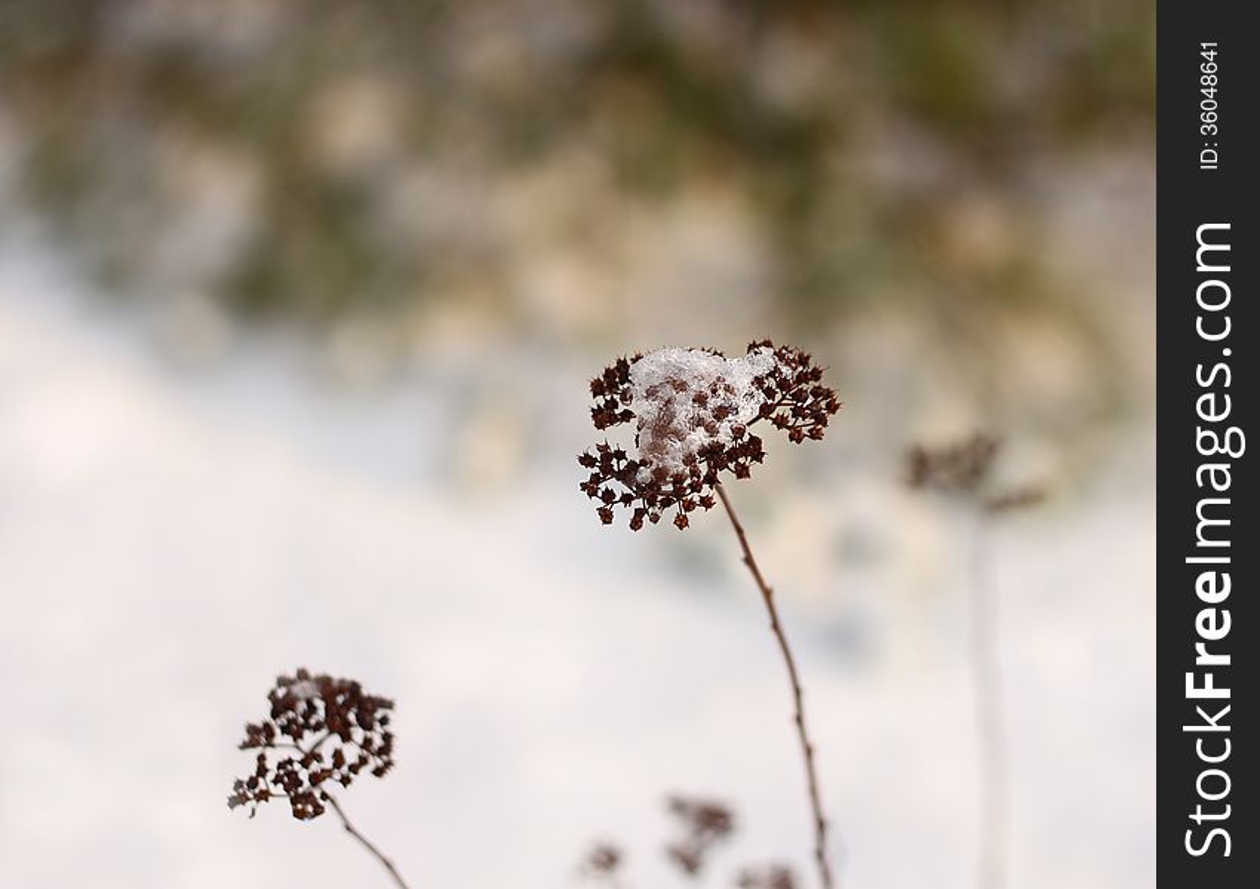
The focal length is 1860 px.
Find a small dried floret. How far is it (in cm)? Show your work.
Pixel: (697, 424)
Edges: (581, 483), (821, 371)
Apparent size = sqrt((821 - 581)^2 + (483 - 371)^2) = 265 px
Real size ≈ 4.8 cm
Distance from the camera = focal length * real size / apparent size = 1860 * 4.8 / 265 = 33.7 cm
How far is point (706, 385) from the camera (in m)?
0.336
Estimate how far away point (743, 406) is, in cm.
33.8
